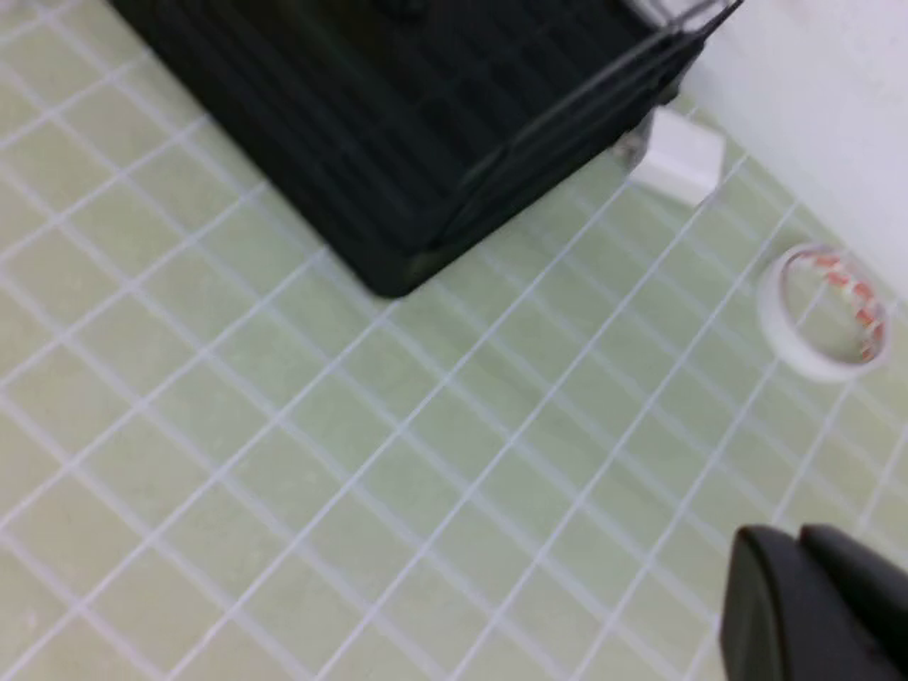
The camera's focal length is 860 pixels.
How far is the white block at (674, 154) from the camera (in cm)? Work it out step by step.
Actual span ≈ 5.8 cm
Opposite edges: (642, 141), (720, 173)
Apparent span = √((720 - 642)² + (173 - 141)²) = 84 px
Depth = focal length × actual span / apparent span = 860 × 5.8 / 84 = 59.4 cm
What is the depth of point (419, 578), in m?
0.421
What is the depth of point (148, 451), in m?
0.402
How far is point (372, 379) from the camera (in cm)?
45.4
